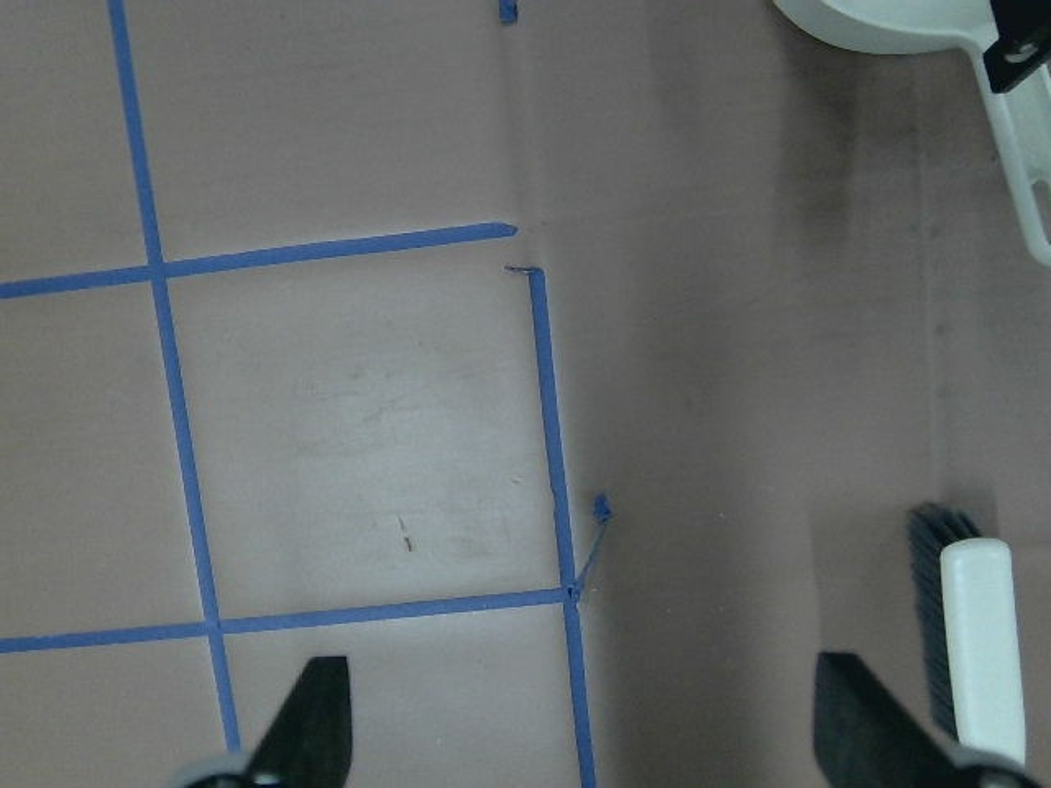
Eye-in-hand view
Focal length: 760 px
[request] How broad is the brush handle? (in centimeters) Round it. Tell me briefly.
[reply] The true width of the brush handle is 4 cm.
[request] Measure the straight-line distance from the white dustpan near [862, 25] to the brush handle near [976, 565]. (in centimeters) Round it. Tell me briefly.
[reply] Between the white dustpan near [862, 25] and the brush handle near [976, 565], the distance is 32 cm.
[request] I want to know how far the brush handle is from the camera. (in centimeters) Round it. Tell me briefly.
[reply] The brush handle is at a depth of 43 cm.
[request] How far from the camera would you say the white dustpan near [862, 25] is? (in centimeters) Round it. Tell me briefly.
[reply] From where the picture was taken, the white dustpan near [862, 25] is about 45 cm away.
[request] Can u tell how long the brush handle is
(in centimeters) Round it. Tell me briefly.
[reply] The estimate for the length of the brush handle is 13 cm.
